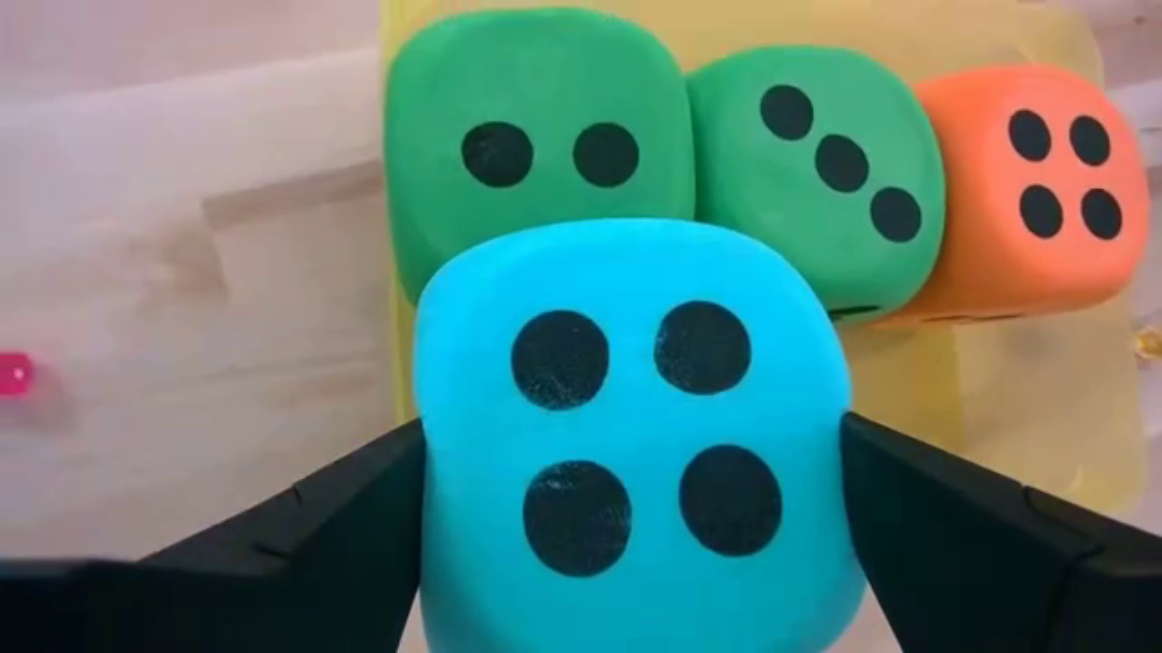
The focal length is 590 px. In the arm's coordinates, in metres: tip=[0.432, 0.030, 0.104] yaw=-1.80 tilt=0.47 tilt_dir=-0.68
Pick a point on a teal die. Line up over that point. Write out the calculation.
Teal die: pixel (632, 421)
Where the gripper would land: (640, 433)
Gap right in the image ≈ -0.006 m
Gap up in the image ≈ 0.004 m
Image right, in the arm's axes = (cos(yaw), sin(yaw)) = (cos(-1.80), sin(-1.80)) = (-0.227, -0.974)
Image up, in the arm's axes = (-sin(yaw), cos(yaw)) = (0.974, -0.227)
Move = gap right × image right + gap up × image up = -0.006 × (-0.227, -0.974) + 0.004 × (0.974, -0.227) = (0.005, 0.005) m
New position = tip + move = (0.432, 0.030) + (0.005, 0.005) = (0.437, 0.035) m
Distance to move = √(0.005² + 0.005²) = 0.007 m
Lined up before moving (within 0.02 m)? 0.007 < 0.02, so yes
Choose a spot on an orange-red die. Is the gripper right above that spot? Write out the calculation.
Orange-red die: pixel (1026, 182)
Where the gripper would land: (640, 433)
Gap right in the image ≈ 0.131 m
Gap up in the image ≈ 0.068 m
Image right, in the arm's axes = (cos(yaw), sin(yaw)) = (cos(-1.80), sin(-1.80)) = (-0.227, -0.974)
Image up, in the arm's axes = (-sin(yaw), cos(yaw)) = (0.974, -0.227)
Move = gap right × image right + gap up × image up = 0.131 × (-0.227, -0.974) + 0.068 × (0.974, -0.227) = (0.036, -0.143) m
New position = tip + move = (0.432, 0.030) + (0.036, -0.143) = (0.468, -0.113) m
Distance to move = √(0.036² + (-0.143)²) = 0.147 m
Lined up (within 0.02 m)? 0.147 ≥ 0.02, so no
